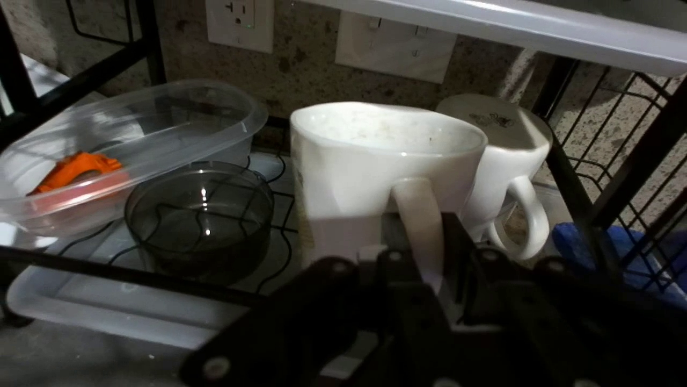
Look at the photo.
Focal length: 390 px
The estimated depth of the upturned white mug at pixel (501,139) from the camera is 0.303 meters.
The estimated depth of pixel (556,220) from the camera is 0.389 meters.
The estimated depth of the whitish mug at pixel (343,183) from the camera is 0.169 meters.
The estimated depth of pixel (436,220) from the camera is 0.154 meters.
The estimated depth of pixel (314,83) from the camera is 0.429 meters.
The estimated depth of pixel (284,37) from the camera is 0.399 meters.
